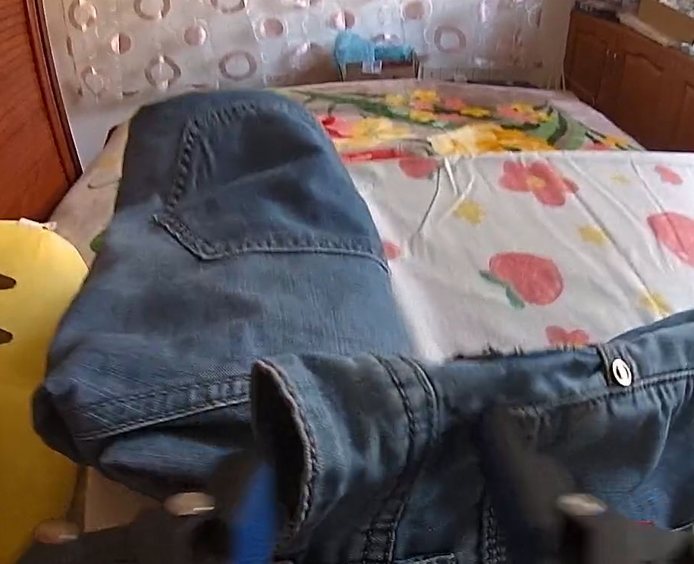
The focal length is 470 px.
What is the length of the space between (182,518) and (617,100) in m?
2.103

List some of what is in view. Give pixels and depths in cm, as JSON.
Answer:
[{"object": "pants", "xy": [625, 445], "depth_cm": 12.1}]

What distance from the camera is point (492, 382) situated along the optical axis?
114 millimetres

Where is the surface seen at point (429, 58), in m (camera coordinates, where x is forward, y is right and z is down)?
(1.839, 0.340, -0.969)

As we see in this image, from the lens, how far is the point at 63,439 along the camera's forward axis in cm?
13.2

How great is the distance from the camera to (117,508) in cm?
16.2

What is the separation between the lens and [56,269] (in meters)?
0.427

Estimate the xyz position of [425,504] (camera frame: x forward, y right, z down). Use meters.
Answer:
(0.117, 0.021, 0.061)

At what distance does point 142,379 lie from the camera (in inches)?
5.55

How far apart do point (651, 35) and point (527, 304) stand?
5.878 feet

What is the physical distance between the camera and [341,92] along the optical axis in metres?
1.242

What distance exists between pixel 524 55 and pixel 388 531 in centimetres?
220.3

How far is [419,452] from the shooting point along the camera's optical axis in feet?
0.350

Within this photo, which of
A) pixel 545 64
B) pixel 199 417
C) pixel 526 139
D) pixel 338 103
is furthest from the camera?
pixel 545 64

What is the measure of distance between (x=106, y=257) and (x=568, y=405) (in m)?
0.208

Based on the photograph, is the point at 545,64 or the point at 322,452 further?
the point at 545,64

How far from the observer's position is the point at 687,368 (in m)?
0.131

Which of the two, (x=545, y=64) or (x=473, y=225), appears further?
(x=545, y=64)
